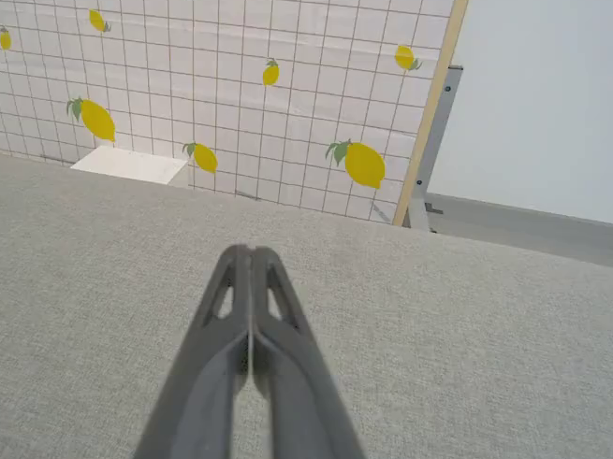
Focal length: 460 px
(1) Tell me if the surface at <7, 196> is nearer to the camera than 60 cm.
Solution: yes
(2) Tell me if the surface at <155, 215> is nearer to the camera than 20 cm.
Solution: no
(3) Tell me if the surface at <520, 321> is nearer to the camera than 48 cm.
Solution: yes
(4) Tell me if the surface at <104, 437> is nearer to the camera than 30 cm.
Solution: yes
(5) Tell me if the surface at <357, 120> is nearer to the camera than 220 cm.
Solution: yes
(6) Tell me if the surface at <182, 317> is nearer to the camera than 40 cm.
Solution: yes
